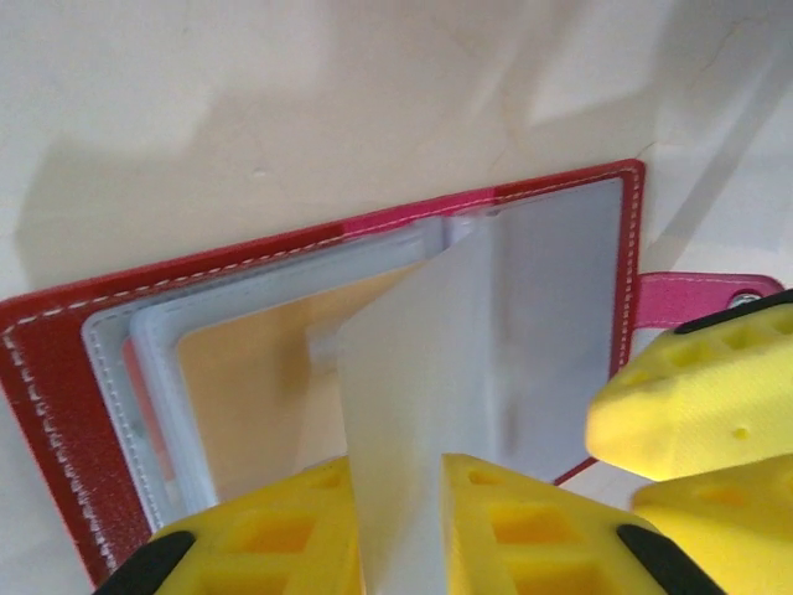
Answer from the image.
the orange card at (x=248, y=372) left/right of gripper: Left
